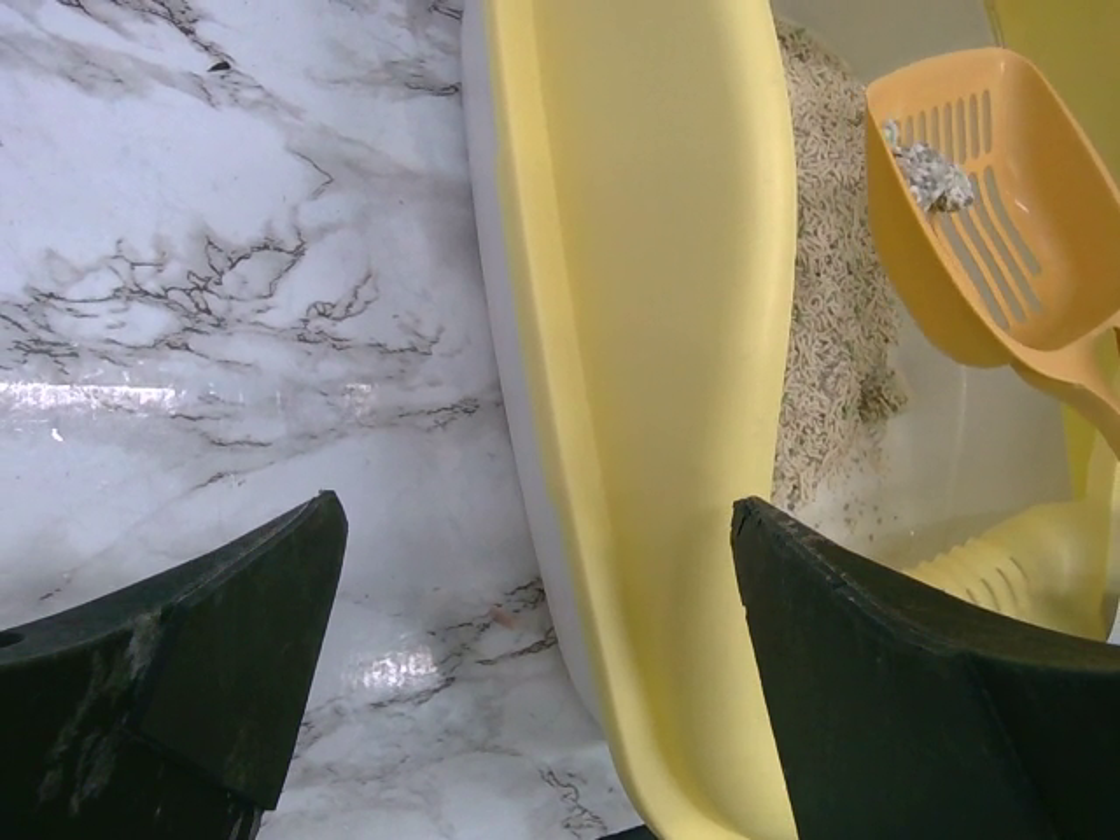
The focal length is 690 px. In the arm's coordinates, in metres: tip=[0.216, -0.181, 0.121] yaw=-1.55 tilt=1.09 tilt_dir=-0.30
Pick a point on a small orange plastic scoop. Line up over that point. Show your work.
Small orange plastic scoop: pixel (1008, 279)
Spot straight below the gripper: (389, 516)
Offset right in the picture ~ 0.184 m
Offset up in the picture ~ 0.082 m
Picture right, in the arm's axes = (cos(yaw), sin(yaw)) = (cos(-1.55), sin(-1.55)) = (0.021, -1.000)
Picture up, in the arm's axes = (-sin(yaw), cos(yaw)) = (1.000, 0.021)
Move = offset right * picture right + offset up * picture up = 0.184 * (0.021, -1.000) + 0.082 * (1.000, 0.021) = (0.086, -0.182) m
New position = tip + move = (0.216, -0.181) + (0.086, -0.182) = (0.302, -0.363) m
Distance to move = sqrt(0.086**2 + (-0.182)**2) = 0.201 m
Lined up before the move (within 0.02 m)? 0.201 >= 0.02, so no
